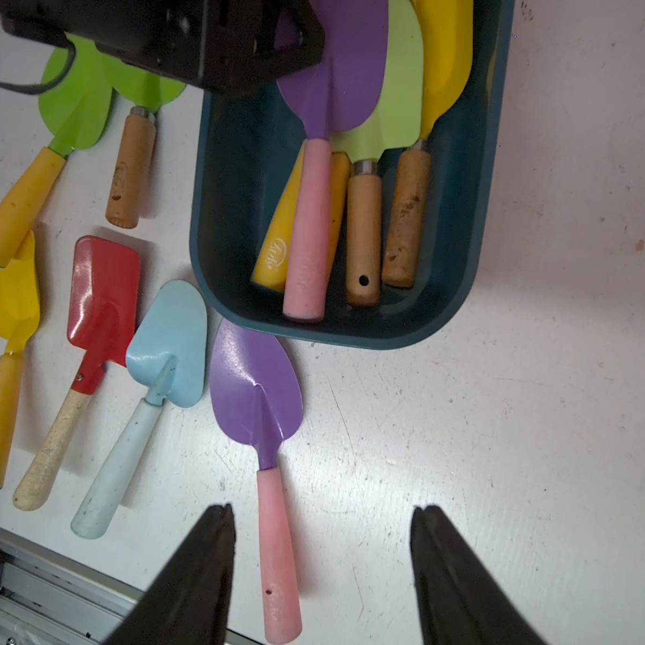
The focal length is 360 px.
Relative to my fingers, the light blue shovel at (166, 346) is on my left.
To be level with the light blue shovel at (166, 346), the gripper must still advance 7.3 inches.
